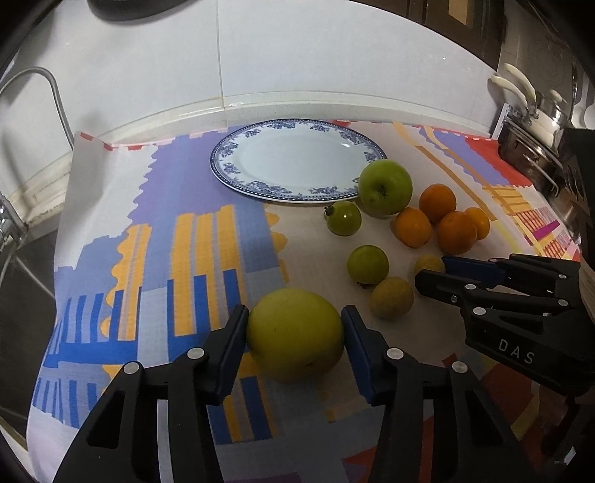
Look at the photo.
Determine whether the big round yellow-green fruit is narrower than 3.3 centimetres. no
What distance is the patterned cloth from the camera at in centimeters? The depth is 18.8 centimetres.
